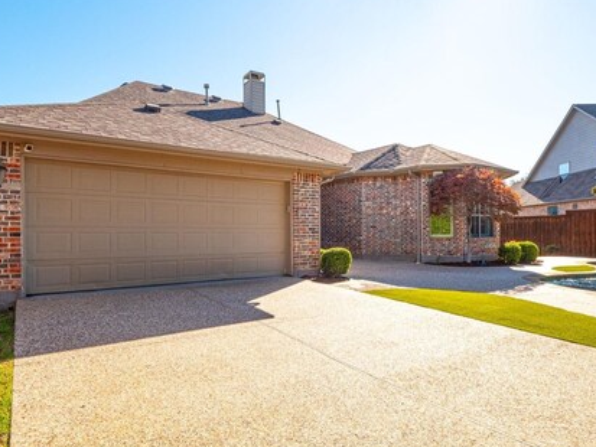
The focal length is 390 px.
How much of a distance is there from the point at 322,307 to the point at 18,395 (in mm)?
3966

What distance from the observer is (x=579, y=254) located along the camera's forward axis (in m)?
17.2

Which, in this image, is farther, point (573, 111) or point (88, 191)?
point (573, 111)

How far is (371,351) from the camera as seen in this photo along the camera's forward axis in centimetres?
405

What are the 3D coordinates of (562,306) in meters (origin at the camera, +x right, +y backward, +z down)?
(4.55, -6.69, 1.43)

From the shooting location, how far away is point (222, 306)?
591 cm

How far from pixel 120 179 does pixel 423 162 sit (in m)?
10.6

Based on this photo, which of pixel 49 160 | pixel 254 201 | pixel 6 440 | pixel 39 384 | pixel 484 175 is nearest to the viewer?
pixel 6 440

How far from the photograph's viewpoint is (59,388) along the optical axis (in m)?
3.02

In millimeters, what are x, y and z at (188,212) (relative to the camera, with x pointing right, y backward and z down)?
(-2175, -7839, -210)

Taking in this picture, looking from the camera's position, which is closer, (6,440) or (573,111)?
(6,440)

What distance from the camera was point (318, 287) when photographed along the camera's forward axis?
7.69 m

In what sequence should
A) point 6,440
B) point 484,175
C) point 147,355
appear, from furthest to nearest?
1. point 484,175
2. point 147,355
3. point 6,440

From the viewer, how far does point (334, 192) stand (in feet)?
51.4

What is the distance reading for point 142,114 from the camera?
8780mm

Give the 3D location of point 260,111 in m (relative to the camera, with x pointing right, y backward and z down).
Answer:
(-1.59, -16.91, -4.76)

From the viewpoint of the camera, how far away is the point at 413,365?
143 inches

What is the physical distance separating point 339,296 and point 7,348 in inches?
184

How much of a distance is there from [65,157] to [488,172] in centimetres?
1281

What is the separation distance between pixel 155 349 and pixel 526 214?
26.0 m

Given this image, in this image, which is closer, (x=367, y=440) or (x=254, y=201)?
(x=367, y=440)

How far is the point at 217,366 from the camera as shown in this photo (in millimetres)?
3543

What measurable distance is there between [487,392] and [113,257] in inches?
248
